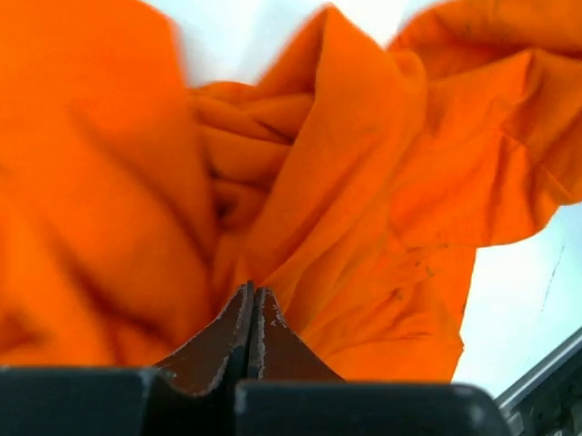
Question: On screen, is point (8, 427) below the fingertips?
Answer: Yes.

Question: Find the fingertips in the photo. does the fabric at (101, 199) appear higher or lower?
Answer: The fabric at (101, 199) is higher in the photo.

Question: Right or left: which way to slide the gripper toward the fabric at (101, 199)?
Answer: It's left for the fabric at (101, 199).

